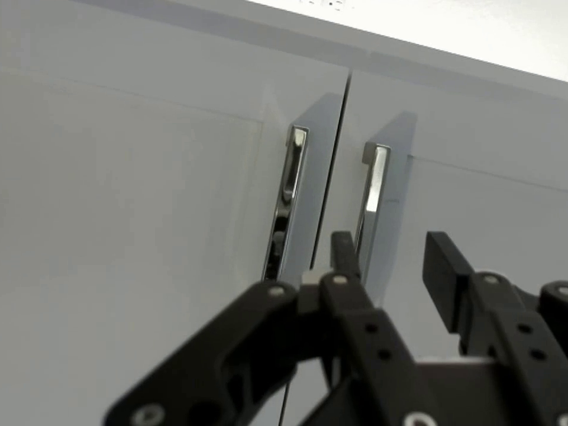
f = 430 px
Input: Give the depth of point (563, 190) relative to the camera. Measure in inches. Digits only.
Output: 14.1
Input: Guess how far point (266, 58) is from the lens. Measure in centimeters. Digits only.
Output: 34.1
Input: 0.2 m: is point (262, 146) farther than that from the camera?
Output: Yes
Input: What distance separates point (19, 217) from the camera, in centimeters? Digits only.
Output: 33.3
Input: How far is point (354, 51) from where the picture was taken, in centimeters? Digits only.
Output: 34.7
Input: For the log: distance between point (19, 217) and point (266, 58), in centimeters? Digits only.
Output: 22.1
